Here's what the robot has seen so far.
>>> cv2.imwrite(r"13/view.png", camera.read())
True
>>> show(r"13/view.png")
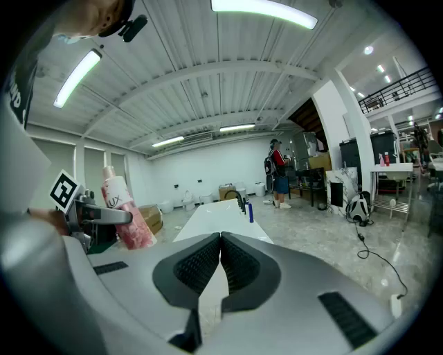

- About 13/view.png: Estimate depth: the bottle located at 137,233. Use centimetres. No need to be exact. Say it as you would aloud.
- seventeen centimetres
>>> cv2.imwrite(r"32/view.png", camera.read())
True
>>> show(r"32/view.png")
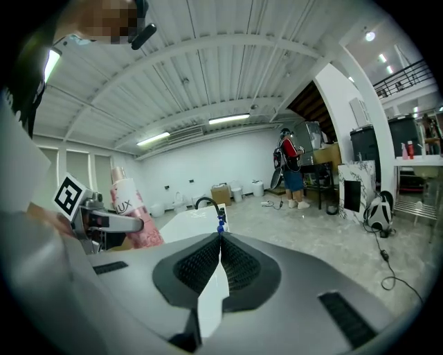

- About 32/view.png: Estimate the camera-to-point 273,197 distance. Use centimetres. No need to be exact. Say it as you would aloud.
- three hundred four centimetres
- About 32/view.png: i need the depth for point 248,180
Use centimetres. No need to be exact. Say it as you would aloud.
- three hundred ninety-eight centimetres
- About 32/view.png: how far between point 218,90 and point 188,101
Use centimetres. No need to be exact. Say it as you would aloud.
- seventy-two centimetres
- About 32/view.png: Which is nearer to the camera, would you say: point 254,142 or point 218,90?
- point 218,90
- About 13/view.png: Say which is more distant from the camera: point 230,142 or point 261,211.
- point 230,142
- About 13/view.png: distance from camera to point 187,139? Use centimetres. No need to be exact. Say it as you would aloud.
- three hundred sixty-one centimetres
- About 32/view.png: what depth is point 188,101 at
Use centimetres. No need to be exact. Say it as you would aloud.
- two hundred five centimetres
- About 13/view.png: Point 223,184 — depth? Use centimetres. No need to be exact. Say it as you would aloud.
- four hundred thirty-eight centimetres
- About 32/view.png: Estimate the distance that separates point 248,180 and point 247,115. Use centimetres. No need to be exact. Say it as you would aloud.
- two hundred twenty-nine centimetres
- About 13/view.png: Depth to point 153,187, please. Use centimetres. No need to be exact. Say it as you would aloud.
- four hundred thirteen centimetres
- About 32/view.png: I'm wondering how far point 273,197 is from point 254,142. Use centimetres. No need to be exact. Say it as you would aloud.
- two hundred twenty-three centimetres
